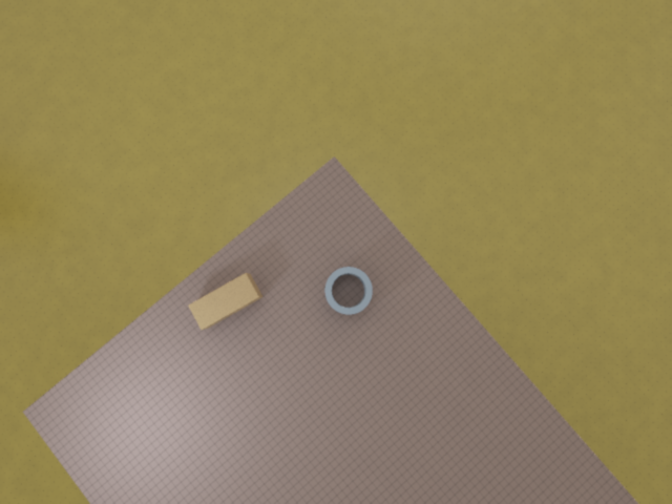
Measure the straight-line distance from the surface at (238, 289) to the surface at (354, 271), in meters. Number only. 0.26
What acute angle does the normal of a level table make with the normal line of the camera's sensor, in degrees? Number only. 6
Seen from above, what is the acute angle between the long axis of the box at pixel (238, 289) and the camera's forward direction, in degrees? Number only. 58
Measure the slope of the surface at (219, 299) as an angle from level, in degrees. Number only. 0
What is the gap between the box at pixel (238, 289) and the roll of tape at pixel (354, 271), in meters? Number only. 0.14
